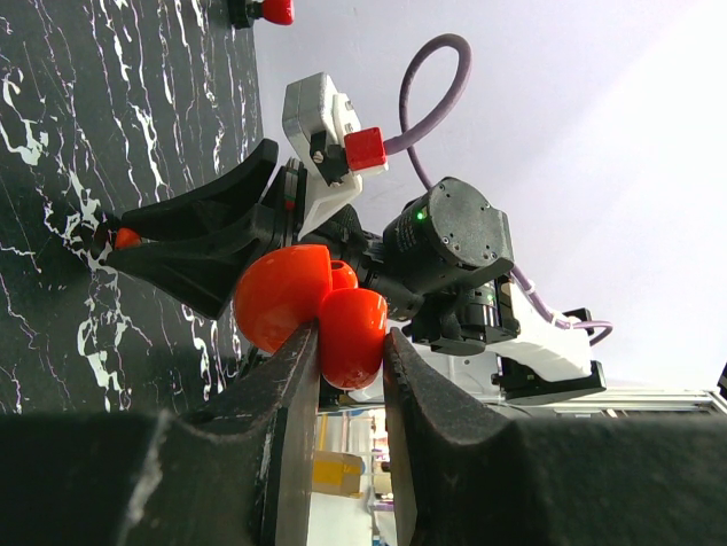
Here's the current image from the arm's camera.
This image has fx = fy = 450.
### So how far away from us is the spot at pixel (544, 108) in this picture (m)?
0.733 m.

### How far off is the red round charging case at (342, 326) from whoever took this picture (m)?
0.132 m.

### Which of the spot at pixel (203, 506) and the spot at pixel (549, 260) is at the greater distance from the camera?
The spot at pixel (549, 260).

### Please compute the straight-line distance between the red round charging case at (342, 326) and the spot at pixel (544, 108). Measure in m.
0.729 m.

### Now determine: the spot at pixel (196, 218) or the spot at pixel (680, 352), which is farther from the camera?
The spot at pixel (680, 352).

